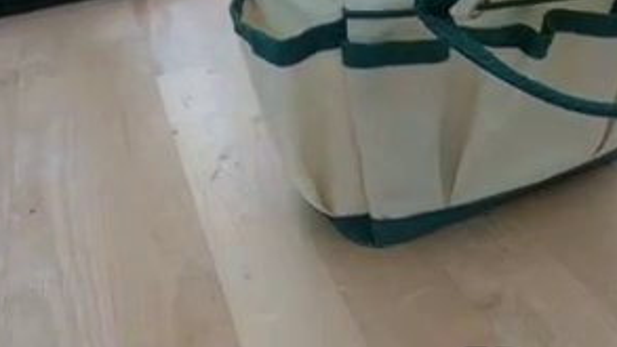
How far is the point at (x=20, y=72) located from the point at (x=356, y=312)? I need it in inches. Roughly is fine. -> 15
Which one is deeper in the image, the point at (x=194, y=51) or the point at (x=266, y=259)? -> point at (x=194, y=51)
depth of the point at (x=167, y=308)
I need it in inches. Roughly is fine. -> 12
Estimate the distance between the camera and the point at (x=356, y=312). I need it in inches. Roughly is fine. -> 11
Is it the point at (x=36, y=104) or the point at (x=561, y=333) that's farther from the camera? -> point at (x=36, y=104)
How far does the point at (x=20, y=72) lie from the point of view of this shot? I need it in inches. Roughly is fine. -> 22
